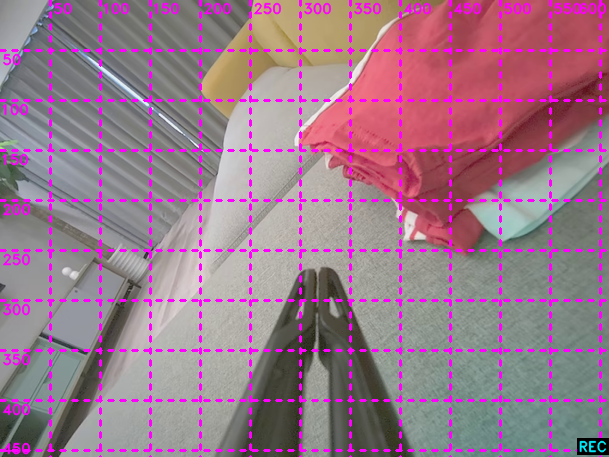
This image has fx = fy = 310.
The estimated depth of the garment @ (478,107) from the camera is 142 mm.
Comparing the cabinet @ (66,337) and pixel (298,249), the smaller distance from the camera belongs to pixel (298,249).
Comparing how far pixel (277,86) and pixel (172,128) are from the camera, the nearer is pixel (277,86).
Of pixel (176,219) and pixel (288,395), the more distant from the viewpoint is pixel (176,219).
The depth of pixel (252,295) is 287 mm.
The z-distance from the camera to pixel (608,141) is 135 mm.
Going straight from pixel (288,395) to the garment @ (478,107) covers 145 mm.
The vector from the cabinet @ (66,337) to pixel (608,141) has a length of 2757 mm.
